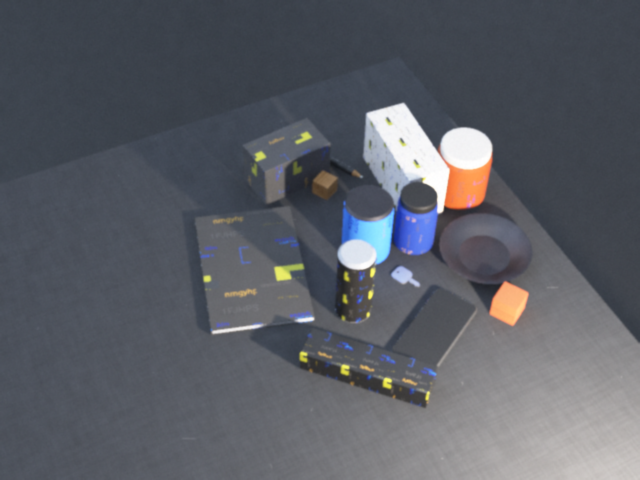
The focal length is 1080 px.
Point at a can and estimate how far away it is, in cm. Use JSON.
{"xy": [355, 280], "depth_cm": 151.0}
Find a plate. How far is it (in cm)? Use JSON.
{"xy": [486, 248], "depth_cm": 168.5}
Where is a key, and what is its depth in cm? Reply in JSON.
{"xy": [404, 276], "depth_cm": 164.7}
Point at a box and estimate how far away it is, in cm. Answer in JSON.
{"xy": [402, 153], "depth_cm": 167.9}
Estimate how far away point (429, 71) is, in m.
2.96
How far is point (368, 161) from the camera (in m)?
1.79
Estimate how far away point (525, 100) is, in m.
2.89
